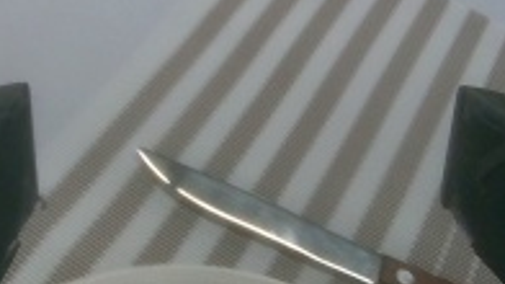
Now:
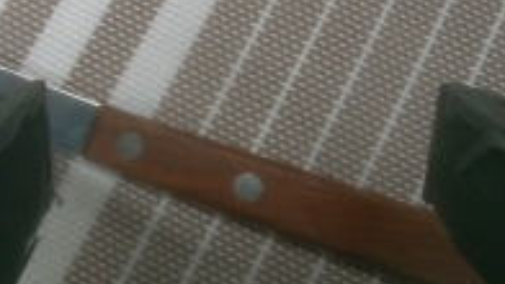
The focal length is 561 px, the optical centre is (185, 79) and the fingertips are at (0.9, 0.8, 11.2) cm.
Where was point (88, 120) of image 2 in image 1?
[377, 262]
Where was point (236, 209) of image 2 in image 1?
out of view
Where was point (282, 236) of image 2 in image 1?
out of view
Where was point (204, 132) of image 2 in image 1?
[438, 273]
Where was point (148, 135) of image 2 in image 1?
[411, 270]
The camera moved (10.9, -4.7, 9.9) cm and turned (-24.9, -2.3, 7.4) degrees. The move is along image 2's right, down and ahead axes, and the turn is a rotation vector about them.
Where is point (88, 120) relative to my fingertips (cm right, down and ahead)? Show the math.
Same point in image 1: (377, 262)
Lens distortion: small
Corrected for the turn = (377, 262) rotated by (24.9, 2.3, -7.4) degrees = (402, -14)
Parallax in x = 402 − 88 = 314 px
Pixels from centre = 402 − 185 = 217 px
Depth = (focal length × move right − pixels from centre × move ahead) ÷ parallax = (561 × 10.9 − 217 × 9.9) ÷ 314 = (6114.9 − 2148.3) ÷ 314 = 3966.6 ÷ 314 = 12.6 cm
Right of the camera = (x − centre x) × depth ÷ focal length = (88 − 185) × 12.6 ÷ 561 = -2.2 cm
Down from the camera = (y − centre y) × depth ÷ focal length = (120 − 79) × 12.6 ÷ 561 = 0.9 cm
From the fingertips = (right, down, depth) − fingertips = (-2.2, 0.9, 12.6) − (0.9, 0.8, 11.2) = (-3.1, 0.1, 1.4) cm
Between the fingers? maybe
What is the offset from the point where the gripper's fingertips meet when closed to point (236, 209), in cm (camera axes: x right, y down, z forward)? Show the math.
Same point in image 1: out of view, so can't triangulate
Depth by eye ≈ 12.2 cm
Right of the camera = (x − centre x) × depth ÷ focal length = (236 − 185) × 12.2 ÷ 561 = 1.1 cm
Down from the camera = (y − centre y) × depth ÷ focal length = (209 − 79) × 12.2 ÷ 561 = 2.8 cm
From the fingertips = (right, down, depth) − fingertips = (1.1, 2.8, 12.2) − (0.9, 0.8, 11.2) = (0.2, 2.0, 1.0) cm
Between the fingers? no
